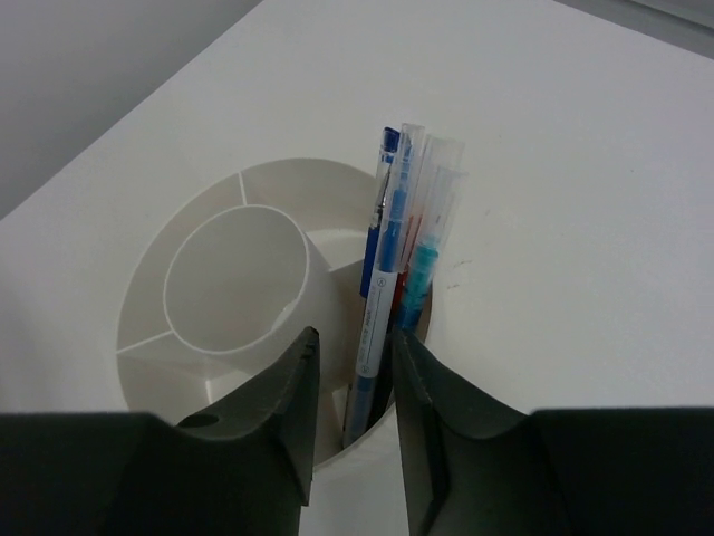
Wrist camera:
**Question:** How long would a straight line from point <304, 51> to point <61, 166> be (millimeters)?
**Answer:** Around 314 mm, point to point.

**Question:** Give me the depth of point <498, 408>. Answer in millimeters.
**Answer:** I'd say 81 mm.

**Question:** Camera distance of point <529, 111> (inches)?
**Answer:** Around 12.2 in.

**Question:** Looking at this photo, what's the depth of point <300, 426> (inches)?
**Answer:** 3.6 in, roughly.

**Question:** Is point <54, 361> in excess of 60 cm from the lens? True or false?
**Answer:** false

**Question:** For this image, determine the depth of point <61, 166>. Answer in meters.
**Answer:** That's 0.492 m.

